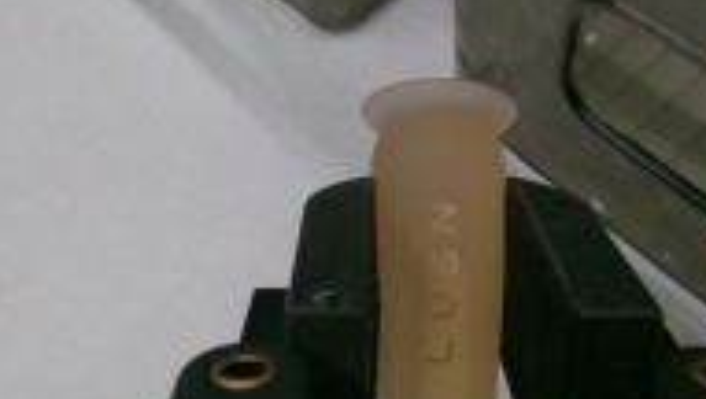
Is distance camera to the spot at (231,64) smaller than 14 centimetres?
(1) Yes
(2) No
2
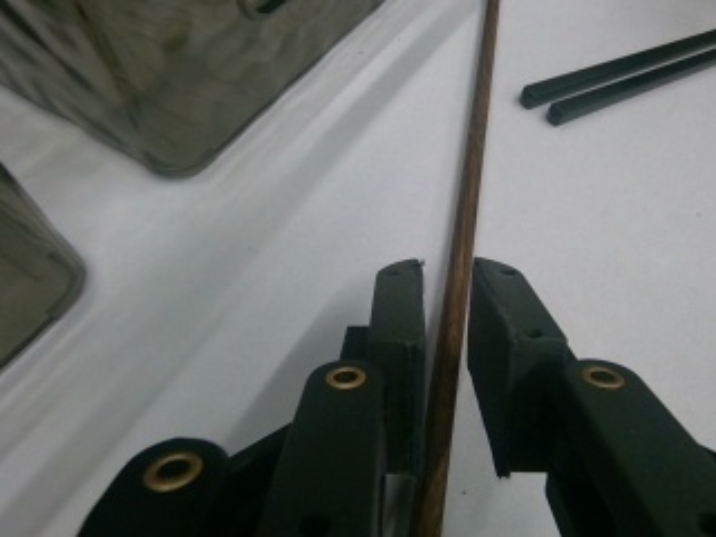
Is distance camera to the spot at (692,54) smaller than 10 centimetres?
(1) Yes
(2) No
2
